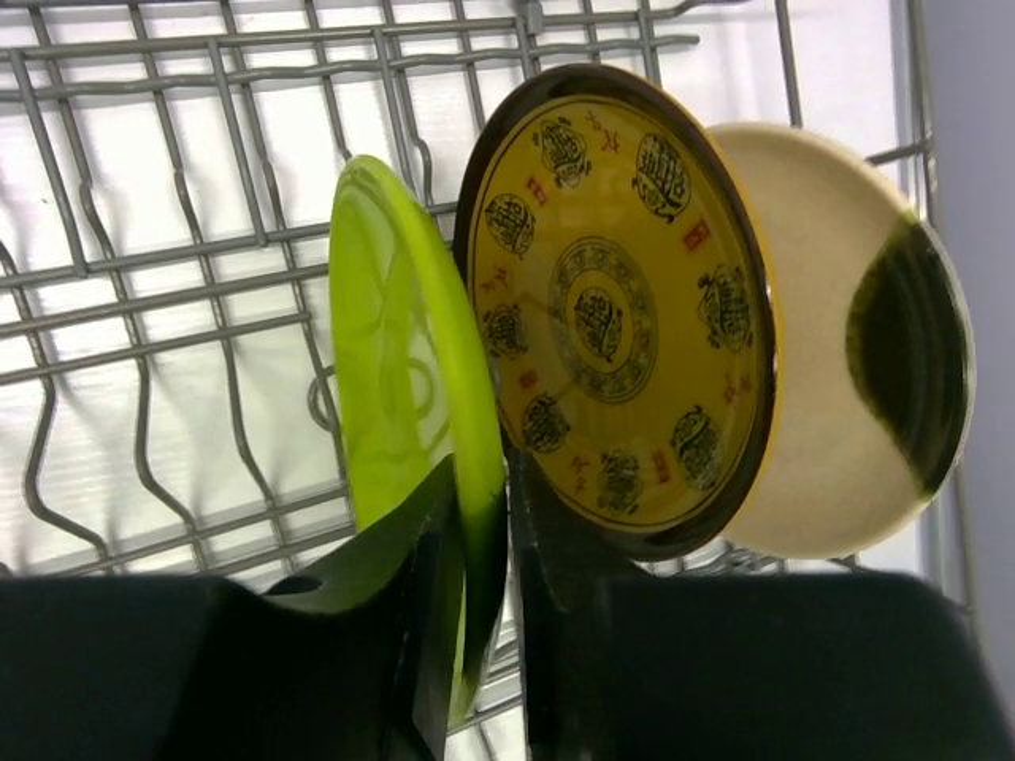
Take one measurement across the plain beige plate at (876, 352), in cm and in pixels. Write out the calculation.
Real size ≈ 12.2 cm
Edges: (839, 146), (851, 552)
Size in pixels = √((851 - 839)² + (552 - 146)²) = 406 px
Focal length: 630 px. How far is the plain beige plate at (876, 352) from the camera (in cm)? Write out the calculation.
Distance = focal length · real size / size in pixels = 630 · 12.2 / 406 = 18.9 cm
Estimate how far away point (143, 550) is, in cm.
22.4
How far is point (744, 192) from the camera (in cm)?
13.5
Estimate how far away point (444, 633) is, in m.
0.102
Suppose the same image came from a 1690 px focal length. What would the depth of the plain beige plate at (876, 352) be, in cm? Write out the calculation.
Distance = focal length · real size / size in pixels = 1690 · 12.2 / 406 = 50.8 cm
